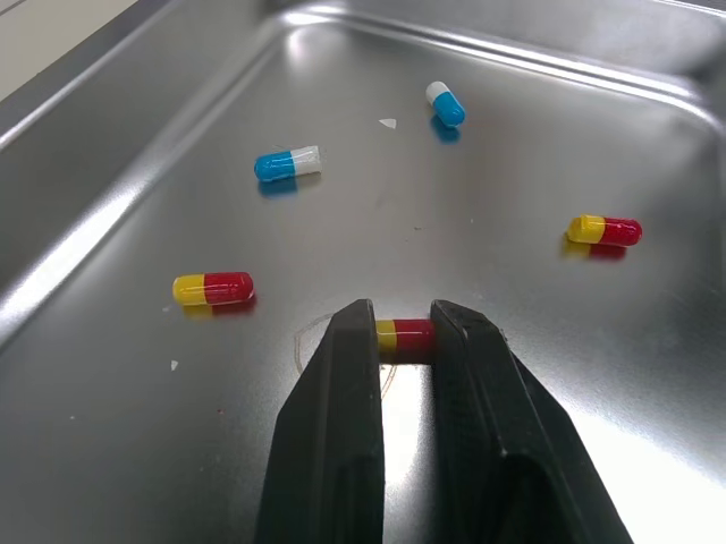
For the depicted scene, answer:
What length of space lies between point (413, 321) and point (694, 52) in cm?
13.6

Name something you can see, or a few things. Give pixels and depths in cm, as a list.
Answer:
- red-yellow capsule (406, 337): 9.6 cm
- blue-white capsule (286, 166): 12.3 cm

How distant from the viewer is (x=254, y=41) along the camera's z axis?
6.10 inches

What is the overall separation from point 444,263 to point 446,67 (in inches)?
3.39

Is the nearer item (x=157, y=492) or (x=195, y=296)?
(x=157, y=492)

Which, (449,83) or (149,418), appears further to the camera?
(449,83)

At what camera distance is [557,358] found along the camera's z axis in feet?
0.317

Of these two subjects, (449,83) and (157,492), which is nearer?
(157,492)

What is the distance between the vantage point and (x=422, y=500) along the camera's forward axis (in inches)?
3.17

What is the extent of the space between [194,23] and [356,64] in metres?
0.054

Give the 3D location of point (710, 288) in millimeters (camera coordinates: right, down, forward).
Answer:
(84, 4, 108)

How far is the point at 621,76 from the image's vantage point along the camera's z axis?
6.09 inches

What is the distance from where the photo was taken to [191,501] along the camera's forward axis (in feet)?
0.262

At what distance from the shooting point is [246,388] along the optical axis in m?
0.091

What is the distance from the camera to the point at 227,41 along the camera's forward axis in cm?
14.5

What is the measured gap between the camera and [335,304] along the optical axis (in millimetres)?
103

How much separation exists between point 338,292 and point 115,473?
0.057m

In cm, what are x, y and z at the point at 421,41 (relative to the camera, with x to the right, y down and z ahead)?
(2.0, -8.7, 16.7)
